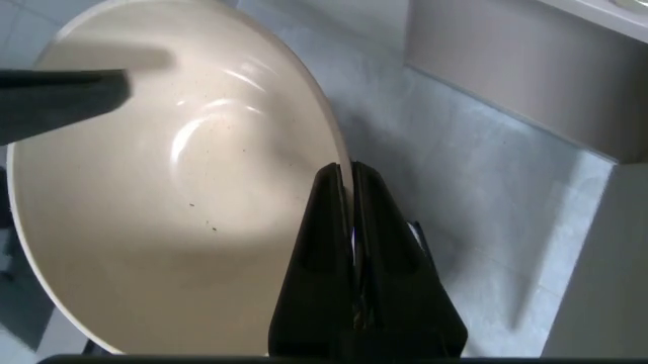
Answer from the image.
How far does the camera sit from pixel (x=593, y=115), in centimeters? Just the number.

51.8

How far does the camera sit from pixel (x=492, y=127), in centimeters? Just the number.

61.1

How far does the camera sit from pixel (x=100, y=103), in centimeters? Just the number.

14.6

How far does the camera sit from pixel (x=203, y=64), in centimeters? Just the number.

15.3

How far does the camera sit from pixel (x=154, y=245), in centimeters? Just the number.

17.5

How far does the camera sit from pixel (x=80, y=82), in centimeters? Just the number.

13.8

